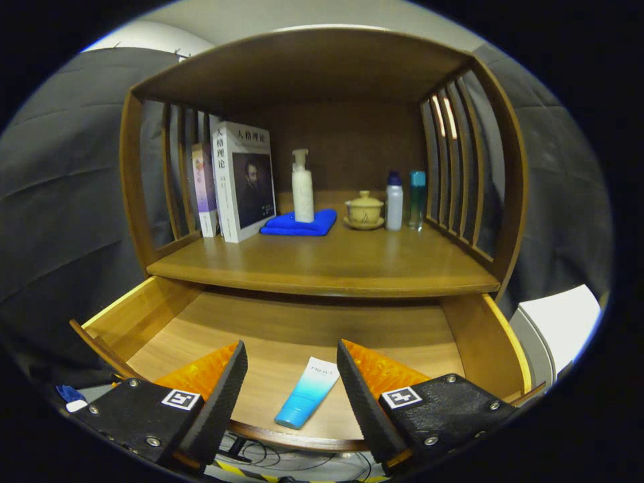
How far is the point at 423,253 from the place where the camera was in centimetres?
32.8

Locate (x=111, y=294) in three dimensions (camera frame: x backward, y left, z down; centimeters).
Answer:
(-58.4, 89.0, 25.6)

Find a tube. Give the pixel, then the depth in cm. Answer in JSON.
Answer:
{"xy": [307, 392], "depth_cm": 18.5}

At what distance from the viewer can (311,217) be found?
499 mm

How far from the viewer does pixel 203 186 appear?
1.370 ft

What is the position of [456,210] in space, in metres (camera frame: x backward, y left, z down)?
(-0.377, -0.271, -0.071)

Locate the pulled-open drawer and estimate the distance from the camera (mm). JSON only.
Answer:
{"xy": [290, 329], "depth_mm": 324}

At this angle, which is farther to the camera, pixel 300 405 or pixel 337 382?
pixel 337 382

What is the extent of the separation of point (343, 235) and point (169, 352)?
39.9 centimetres

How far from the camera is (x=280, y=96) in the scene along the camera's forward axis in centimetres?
41.6

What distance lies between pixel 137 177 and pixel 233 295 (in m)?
0.322

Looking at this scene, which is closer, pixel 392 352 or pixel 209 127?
pixel 392 352

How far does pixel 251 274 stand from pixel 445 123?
0.470 metres

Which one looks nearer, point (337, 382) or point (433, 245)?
point (337, 382)

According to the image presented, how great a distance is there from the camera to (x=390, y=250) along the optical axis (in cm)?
34.9

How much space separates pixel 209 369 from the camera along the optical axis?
88 mm

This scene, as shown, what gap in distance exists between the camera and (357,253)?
13.29 inches

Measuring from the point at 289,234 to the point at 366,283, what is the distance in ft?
0.796

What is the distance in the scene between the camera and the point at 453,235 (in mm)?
374
